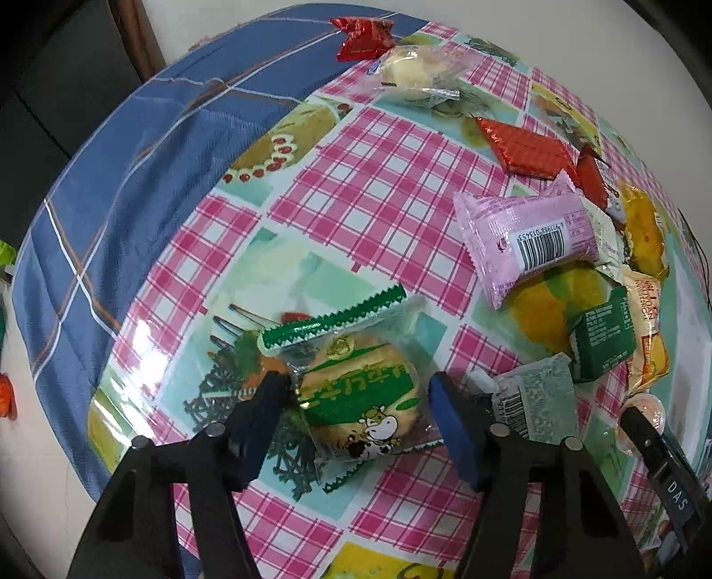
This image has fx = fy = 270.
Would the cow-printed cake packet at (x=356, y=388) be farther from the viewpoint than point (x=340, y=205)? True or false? false
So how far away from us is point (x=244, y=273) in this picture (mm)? Point (x=244, y=273) sits about 133 millimetres away.
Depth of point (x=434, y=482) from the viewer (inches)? Close to 4.4 inches.
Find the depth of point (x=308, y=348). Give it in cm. The camera is 12.5 centimetres from point (x=308, y=348).
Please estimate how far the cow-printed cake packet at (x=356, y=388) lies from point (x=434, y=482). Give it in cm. Estimated: 6.8 centimetres.
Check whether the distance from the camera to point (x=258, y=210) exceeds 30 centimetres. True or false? false
